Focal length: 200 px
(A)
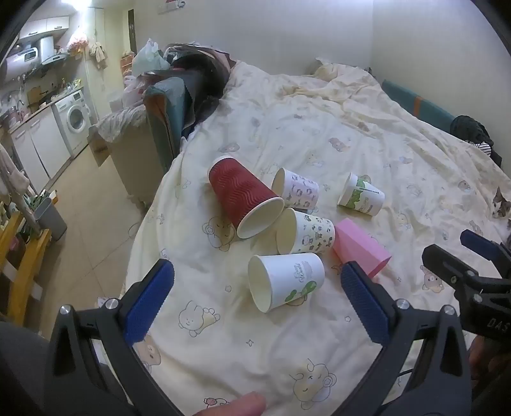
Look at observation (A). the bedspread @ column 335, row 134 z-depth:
23.1 in
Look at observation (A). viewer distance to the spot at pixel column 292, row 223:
10.4 in
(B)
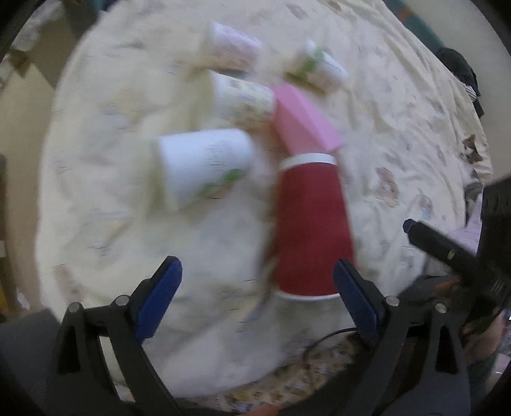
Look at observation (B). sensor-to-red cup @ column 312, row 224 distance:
6.8 in
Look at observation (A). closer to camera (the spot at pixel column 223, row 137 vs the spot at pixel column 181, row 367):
The spot at pixel column 181, row 367
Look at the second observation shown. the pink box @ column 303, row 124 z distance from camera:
7.8 in
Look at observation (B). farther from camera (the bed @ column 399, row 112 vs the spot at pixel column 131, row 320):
The bed @ column 399, row 112
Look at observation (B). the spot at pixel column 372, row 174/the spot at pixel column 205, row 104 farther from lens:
The spot at pixel column 372, row 174
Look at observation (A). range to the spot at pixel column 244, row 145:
18.6 in
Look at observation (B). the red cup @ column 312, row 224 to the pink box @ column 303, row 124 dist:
4.3 in
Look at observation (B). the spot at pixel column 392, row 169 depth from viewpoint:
11.8 in
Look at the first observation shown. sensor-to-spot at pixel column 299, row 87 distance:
41.1 in
